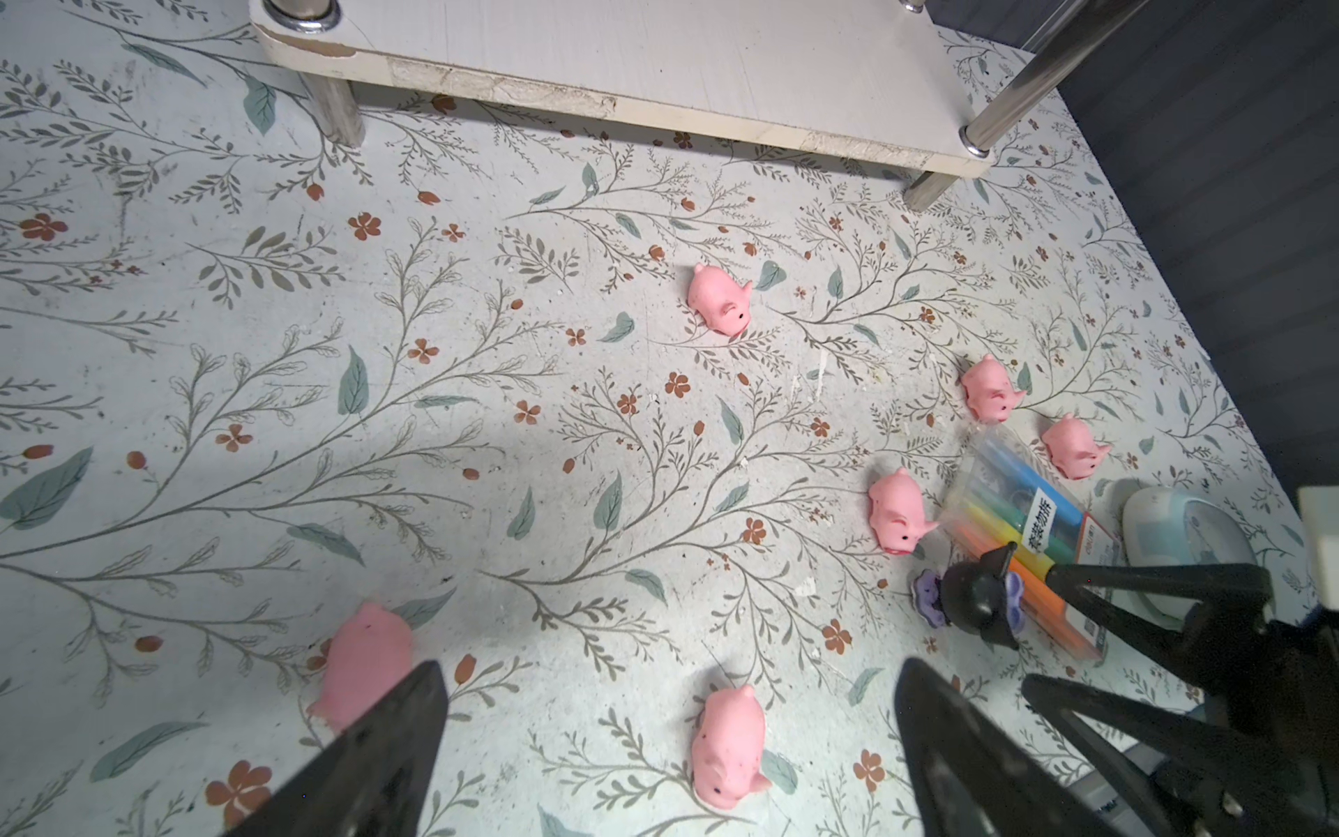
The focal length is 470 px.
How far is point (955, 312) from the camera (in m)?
0.411
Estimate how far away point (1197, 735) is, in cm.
17.6
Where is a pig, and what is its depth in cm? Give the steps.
Location: (727, 745)
Edge pixels: (691, 751), (763, 745)
Span in the image = √((763 - 691)² + (751 - 745)²) = 72 px
Actual span ≈ 3.4 cm
Distance = focal length · actual span / span in the image = 470 · 3.4 / 72 = 22.2 cm
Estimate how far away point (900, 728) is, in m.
0.093
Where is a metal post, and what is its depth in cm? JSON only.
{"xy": [1053, 59], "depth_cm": 32.8}
